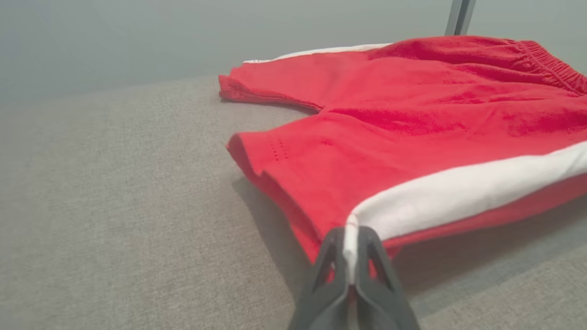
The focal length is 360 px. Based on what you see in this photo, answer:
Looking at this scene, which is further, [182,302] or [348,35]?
[348,35]

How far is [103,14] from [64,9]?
0.045 metres

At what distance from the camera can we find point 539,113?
0.236 m

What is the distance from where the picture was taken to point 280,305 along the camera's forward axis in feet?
0.533

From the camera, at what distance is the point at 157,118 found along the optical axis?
0.988ft

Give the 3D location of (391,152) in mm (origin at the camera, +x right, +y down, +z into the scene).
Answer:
(58, -7, 210)

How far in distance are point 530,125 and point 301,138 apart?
0.544ft

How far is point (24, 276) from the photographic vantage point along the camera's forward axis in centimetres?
18.6

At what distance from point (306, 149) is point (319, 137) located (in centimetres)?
1.3

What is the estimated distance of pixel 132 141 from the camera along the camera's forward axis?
0.902 ft

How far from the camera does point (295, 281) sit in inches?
6.75

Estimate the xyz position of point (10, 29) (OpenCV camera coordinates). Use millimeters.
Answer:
(-367, -177, 530)

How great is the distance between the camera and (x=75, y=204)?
0.732ft

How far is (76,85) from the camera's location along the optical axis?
1.972 ft

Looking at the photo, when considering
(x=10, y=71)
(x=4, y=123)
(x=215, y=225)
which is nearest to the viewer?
(x=215, y=225)

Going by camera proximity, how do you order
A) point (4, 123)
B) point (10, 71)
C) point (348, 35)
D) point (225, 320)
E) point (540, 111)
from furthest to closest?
1. point (348, 35)
2. point (10, 71)
3. point (4, 123)
4. point (540, 111)
5. point (225, 320)

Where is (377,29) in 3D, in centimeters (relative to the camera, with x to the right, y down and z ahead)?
(16.3, -26.4, 69.5)

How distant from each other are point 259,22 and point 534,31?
2.196 feet

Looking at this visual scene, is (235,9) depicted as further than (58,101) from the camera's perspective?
Yes

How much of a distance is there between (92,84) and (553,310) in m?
0.652

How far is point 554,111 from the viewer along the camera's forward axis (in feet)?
0.776

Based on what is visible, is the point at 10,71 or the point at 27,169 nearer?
the point at 27,169

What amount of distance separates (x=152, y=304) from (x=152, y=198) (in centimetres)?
7.1
